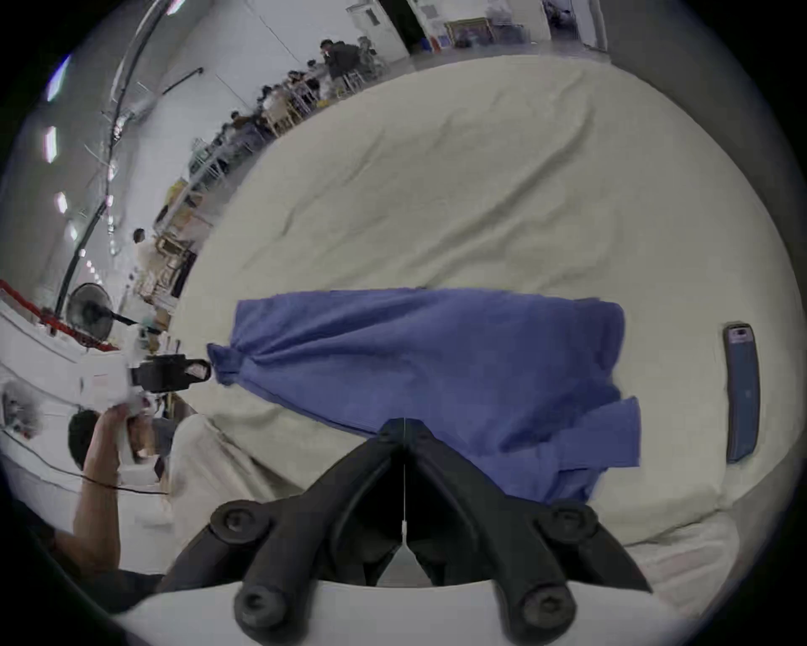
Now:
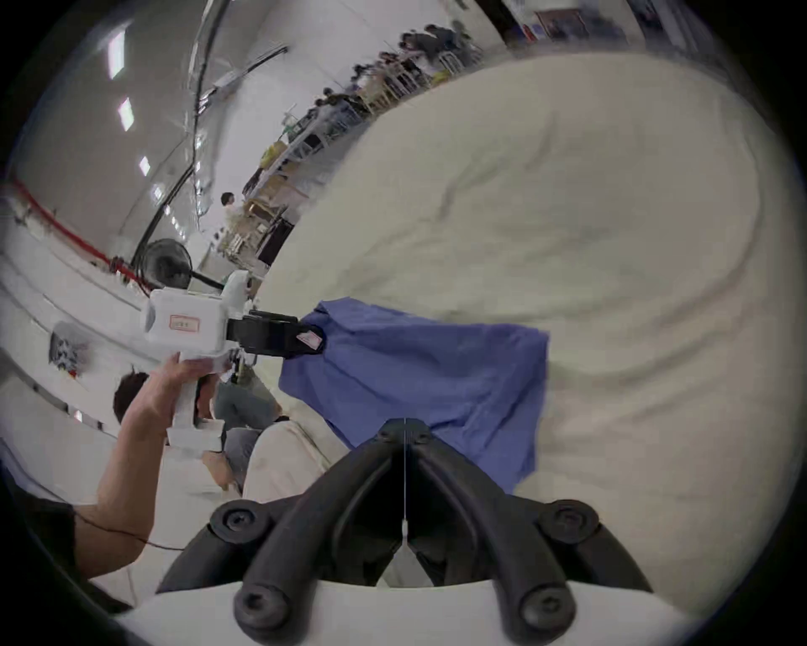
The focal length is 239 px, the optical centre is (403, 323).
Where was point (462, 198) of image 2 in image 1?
[299, 215]
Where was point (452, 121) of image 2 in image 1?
[313, 147]
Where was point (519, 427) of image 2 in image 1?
[310, 359]
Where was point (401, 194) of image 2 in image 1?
[265, 218]
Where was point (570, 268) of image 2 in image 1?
[350, 247]
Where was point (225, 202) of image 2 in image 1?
[136, 239]
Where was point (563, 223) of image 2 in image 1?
[353, 217]
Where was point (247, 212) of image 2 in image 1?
[158, 248]
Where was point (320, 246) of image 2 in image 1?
[213, 271]
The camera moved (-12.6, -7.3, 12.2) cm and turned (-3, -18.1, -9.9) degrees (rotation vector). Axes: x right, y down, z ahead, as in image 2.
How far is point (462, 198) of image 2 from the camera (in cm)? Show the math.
Same point in image 1: (299, 215)
Lens distortion: too large to triangulate
Depth ≈ 34.5 cm
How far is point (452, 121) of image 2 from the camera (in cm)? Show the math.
Same point in image 1: (313, 147)
Lens distortion: too large to triangulate
Depth ≈ 49.7 cm
